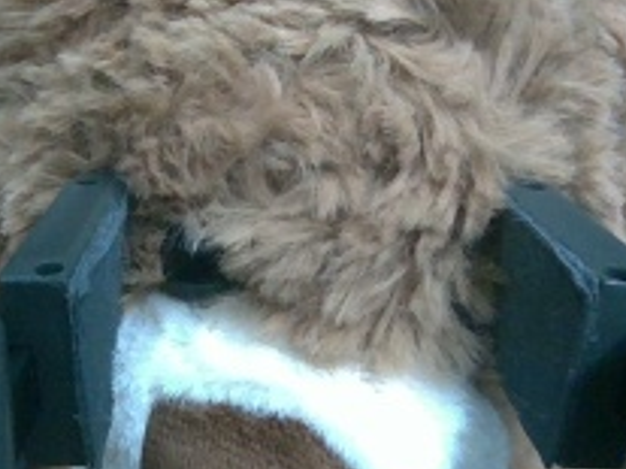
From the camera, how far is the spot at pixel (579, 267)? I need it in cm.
7.8
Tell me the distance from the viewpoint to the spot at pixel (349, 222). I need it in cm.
8.7
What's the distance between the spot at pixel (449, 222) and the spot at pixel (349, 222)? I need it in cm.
1.3
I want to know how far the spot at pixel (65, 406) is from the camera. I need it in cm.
7.5
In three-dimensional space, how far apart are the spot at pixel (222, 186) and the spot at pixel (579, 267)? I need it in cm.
4.5
